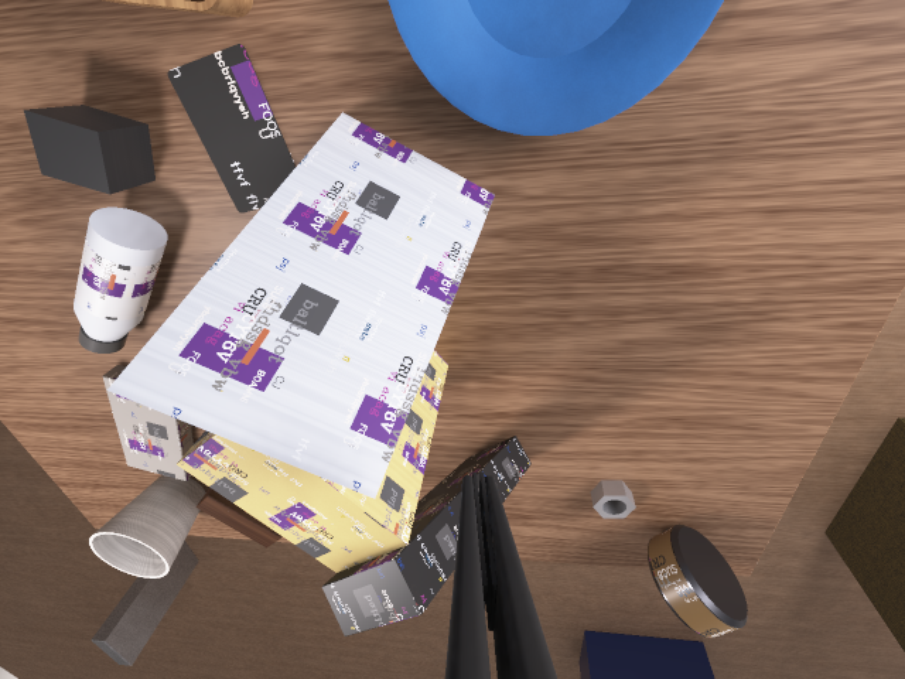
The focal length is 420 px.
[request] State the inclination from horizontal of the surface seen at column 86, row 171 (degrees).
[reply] 0
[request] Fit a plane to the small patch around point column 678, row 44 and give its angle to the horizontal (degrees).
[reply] 22
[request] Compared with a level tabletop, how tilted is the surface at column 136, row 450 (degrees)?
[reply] 0
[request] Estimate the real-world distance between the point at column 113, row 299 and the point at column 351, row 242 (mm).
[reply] 207
